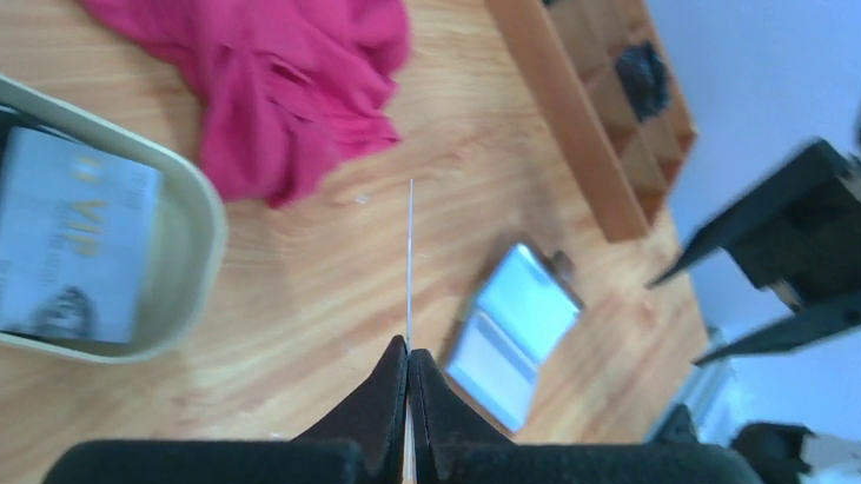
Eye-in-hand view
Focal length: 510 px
Which side would I find the white VIP card at pixel (57, 287) on relative to my fingers, left or right?
[A] right
[B] left
Answer:
[B]
After going 100 mm forward, am I still short of the white VIP card at pixel (57, 287)?
[A] No
[B] Yes
Answer:
[A]
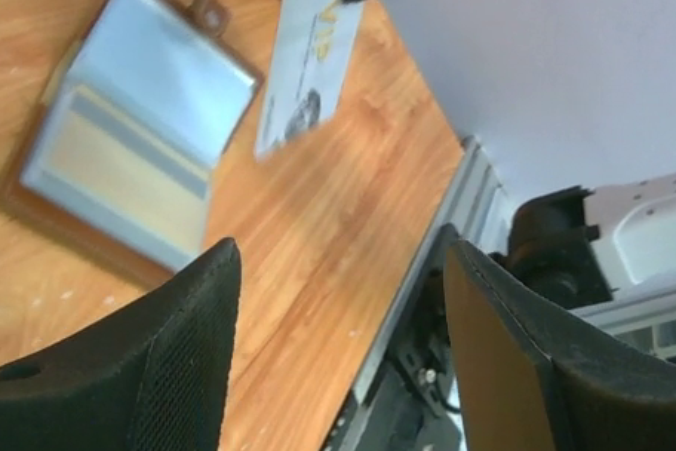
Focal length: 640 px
Which side would I find the white VIP card at pixel (319, 21) on relative to my fingers, left or right?
[A] right
[B] left
Answer:
[B]
After going 260 mm forward, am I still short of the white VIP card at pixel (319, 21)?
[A] No
[B] Yes
Answer:
[A]
